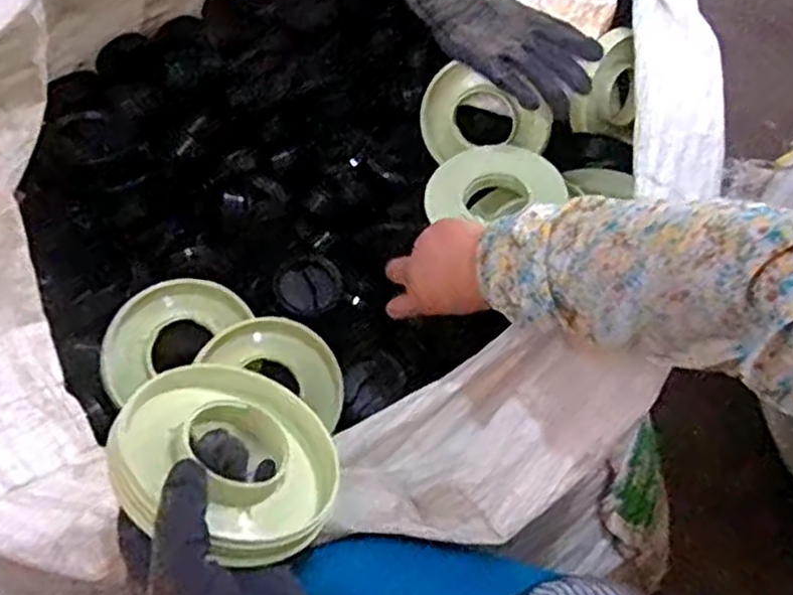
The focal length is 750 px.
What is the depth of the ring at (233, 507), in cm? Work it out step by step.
Edges: (107, 465), (339, 465)
Physical span ≈ 13.6 cm
Span in pixels = 339 − 107 = 232 px
Distance from the camera = focal length × physical span / span in pixels = 750 × 13.6 / 232 = 44.0 cm
